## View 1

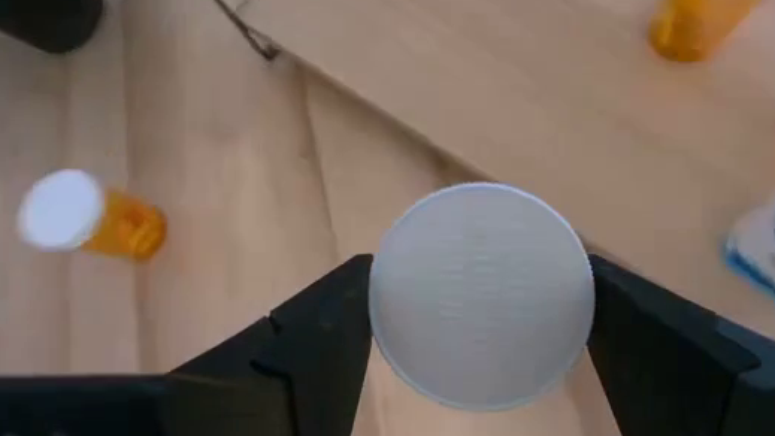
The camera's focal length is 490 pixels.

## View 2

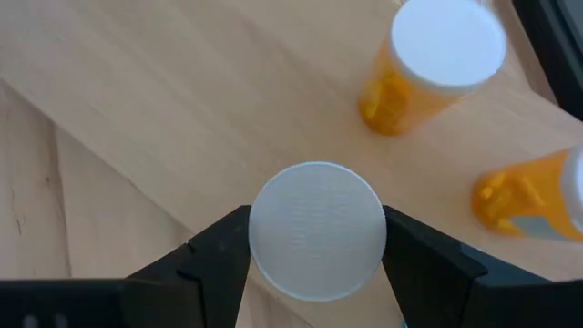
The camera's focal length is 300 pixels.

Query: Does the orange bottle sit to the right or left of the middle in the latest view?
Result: Right
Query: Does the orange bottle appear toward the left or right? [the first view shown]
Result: Left
